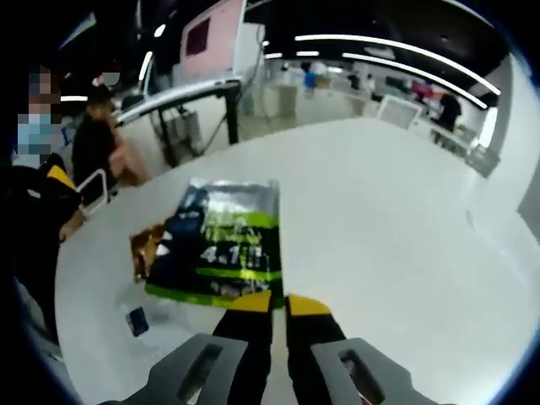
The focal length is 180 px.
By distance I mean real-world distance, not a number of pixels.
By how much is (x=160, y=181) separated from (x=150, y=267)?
0.535 feet

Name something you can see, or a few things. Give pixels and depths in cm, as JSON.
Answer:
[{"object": "green sachet", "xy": [227, 250], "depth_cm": 14.6}]

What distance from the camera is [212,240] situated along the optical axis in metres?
0.152

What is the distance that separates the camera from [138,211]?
0.600 feet

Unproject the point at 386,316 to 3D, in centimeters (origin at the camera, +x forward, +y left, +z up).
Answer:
(10.3, -8.1, -8.1)

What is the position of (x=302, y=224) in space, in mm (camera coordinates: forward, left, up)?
(176, -21, -13)

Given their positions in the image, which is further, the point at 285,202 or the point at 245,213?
the point at 285,202

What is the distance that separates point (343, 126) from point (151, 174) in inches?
56.17

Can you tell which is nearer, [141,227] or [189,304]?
[189,304]

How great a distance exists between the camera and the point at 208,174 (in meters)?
0.246

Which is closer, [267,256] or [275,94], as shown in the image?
[267,256]

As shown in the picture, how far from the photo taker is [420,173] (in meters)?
0.288

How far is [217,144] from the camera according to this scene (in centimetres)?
162.3

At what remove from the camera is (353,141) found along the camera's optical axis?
0.378 m

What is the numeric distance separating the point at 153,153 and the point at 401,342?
1.641 m

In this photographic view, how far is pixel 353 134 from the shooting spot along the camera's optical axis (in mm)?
421

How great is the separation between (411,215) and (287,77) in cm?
310.3

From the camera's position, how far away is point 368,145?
367 mm
